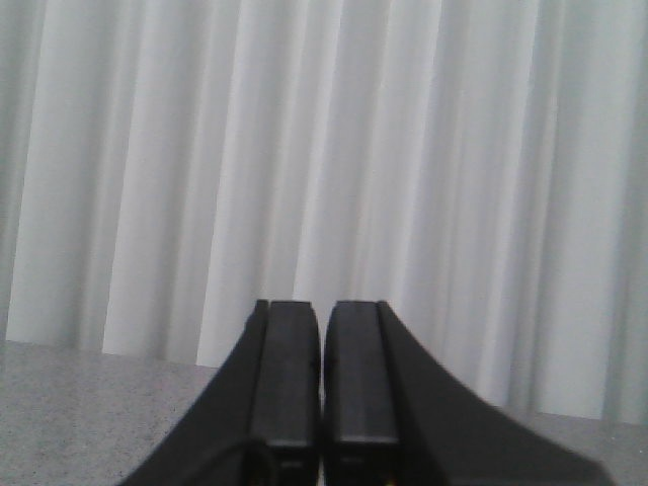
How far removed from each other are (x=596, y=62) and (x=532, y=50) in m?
0.093

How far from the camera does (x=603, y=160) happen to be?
2.350ft

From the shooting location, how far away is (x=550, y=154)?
2.402ft

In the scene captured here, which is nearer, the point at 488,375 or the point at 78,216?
the point at 488,375

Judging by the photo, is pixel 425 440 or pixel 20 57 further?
pixel 20 57

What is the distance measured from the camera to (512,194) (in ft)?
2.352

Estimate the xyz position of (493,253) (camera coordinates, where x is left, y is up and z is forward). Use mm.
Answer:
(-245, -48, 724)

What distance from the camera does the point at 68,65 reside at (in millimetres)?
775

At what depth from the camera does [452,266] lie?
74.0 centimetres

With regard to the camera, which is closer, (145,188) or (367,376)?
(367,376)

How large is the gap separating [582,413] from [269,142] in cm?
60.0

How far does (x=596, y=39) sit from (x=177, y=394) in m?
0.762

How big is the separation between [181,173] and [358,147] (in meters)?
0.278

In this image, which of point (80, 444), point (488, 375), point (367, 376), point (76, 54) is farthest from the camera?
point (76, 54)

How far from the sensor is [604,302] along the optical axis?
70.5 centimetres

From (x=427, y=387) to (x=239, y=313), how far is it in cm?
71.1

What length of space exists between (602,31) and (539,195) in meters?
0.253

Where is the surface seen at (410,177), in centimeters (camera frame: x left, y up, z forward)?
(-12.7, 6.4, 73.6)

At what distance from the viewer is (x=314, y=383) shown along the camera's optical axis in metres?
0.087

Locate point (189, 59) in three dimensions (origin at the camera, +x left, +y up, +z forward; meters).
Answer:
(0.211, 0.252, 0.779)

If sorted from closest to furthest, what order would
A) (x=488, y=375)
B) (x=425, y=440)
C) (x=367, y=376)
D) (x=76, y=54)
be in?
(x=425, y=440) < (x=367, y=376) < (x=488, y=375) < (x=76, y=54)

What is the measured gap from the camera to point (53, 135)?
0.764m

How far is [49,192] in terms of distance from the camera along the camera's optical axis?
2.514 ft
